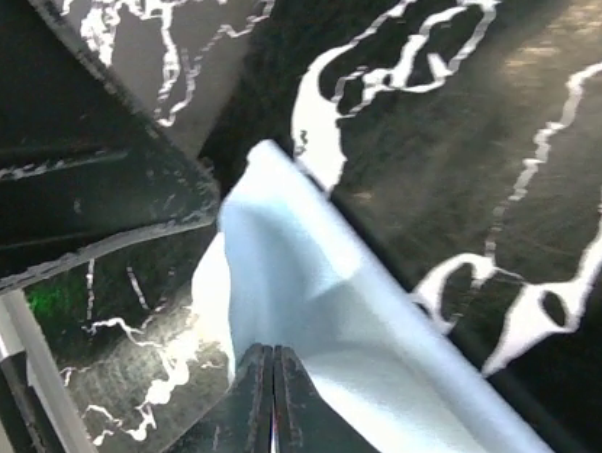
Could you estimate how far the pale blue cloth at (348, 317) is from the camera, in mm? The depth is 108 mm.
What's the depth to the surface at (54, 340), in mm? Estimated at 260 mm.
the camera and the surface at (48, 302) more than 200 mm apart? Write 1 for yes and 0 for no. 1
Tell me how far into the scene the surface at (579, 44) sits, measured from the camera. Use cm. Maybe 10.0 cm.
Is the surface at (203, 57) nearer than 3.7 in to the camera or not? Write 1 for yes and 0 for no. 0
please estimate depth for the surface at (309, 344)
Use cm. Roughly 14.9 cm.
